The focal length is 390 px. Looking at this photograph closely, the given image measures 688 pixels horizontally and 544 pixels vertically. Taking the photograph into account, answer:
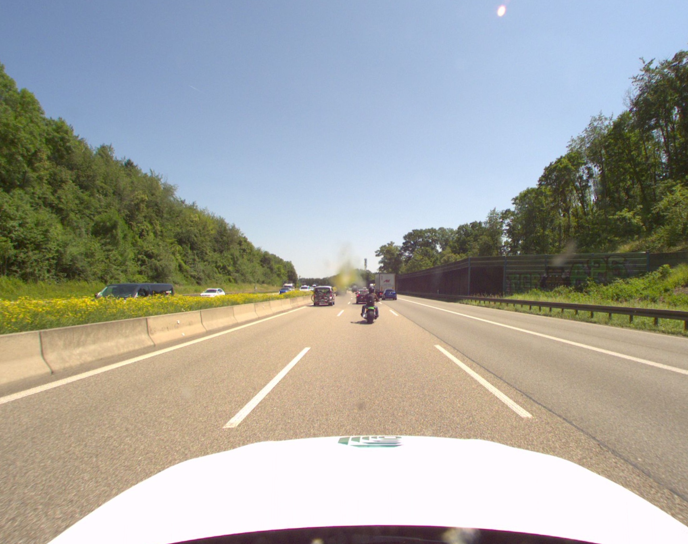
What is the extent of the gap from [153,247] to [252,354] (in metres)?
62.8

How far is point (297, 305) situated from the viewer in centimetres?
3441

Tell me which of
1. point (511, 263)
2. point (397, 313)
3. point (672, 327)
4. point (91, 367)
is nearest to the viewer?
point (91, 367)

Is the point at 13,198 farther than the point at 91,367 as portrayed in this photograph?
Yes

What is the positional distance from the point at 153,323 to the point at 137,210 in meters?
63.8

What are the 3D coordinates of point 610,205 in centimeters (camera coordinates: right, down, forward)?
(4811, -1177, 6826)

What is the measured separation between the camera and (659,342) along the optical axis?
9933 millimetres

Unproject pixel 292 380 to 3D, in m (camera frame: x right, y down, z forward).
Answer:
(-0.86, 1.83, 6.62)

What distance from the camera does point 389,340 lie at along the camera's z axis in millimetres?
11373

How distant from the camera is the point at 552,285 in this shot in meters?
35.8

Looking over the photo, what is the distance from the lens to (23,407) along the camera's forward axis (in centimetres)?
541

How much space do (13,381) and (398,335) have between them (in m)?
9.27

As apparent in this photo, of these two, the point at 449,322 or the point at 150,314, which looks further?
the point at 449,322

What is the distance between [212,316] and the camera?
15.6 m

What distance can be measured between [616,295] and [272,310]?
24540 millimetres

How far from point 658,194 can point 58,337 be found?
238 ft

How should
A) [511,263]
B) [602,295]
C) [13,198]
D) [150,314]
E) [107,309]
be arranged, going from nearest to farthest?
[107,309] < [150,314] < [602,295] < [511,263] < [13,198]

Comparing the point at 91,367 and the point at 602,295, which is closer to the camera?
the point at 91,367

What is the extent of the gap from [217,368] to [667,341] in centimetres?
1150

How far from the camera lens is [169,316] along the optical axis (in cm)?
1231

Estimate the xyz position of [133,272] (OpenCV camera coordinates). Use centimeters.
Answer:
(-3042, 17, 5875)

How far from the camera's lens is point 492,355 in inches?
334

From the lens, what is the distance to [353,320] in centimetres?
1896
